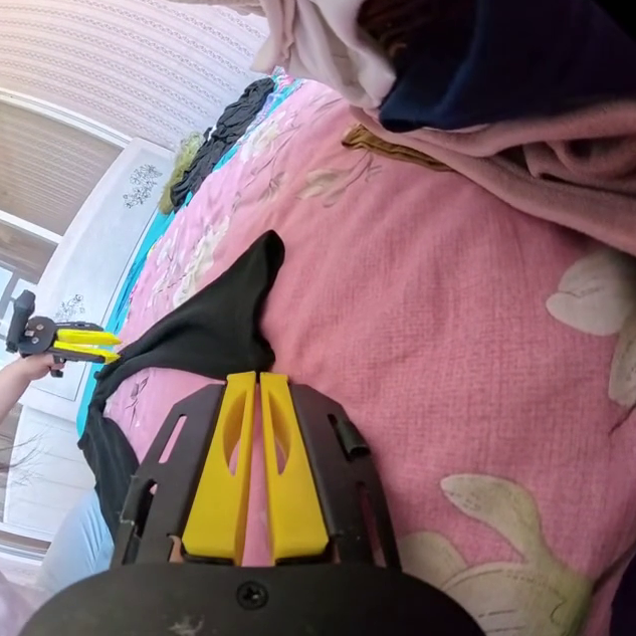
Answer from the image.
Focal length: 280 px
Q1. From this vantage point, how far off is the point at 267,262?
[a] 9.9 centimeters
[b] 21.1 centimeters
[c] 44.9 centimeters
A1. [b]

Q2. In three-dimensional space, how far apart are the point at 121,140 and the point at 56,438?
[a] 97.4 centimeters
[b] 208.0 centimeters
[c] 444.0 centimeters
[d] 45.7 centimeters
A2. [b]

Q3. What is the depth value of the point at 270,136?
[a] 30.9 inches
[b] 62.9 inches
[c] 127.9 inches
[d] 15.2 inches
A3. [d]

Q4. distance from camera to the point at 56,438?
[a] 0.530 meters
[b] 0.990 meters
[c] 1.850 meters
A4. [b]

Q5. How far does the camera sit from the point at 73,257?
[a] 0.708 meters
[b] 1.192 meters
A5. [b]

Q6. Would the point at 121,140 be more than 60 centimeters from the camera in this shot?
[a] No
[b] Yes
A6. [b]

